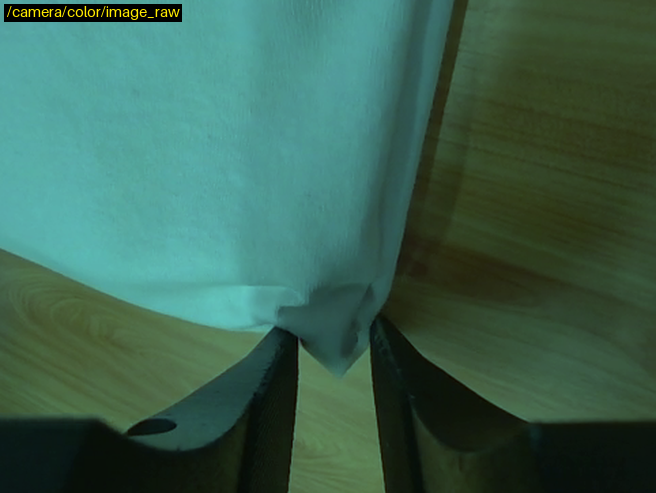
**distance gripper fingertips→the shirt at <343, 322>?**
0.7 inches

